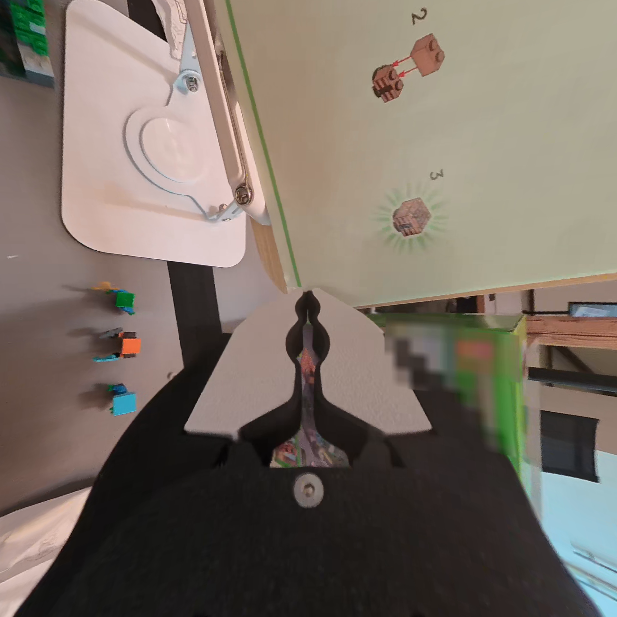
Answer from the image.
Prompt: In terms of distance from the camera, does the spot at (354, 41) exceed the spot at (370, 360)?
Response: Yes.

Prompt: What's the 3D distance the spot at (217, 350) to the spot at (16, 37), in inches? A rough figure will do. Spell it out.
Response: Twelve inches.

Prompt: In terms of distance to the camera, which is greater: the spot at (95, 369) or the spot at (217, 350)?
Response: The spot at (95, 369).

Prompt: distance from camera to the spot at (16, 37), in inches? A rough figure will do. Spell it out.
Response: Eight inches.

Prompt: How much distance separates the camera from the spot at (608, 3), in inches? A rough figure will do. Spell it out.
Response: Three inches.

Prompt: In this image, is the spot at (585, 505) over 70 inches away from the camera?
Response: Yes.

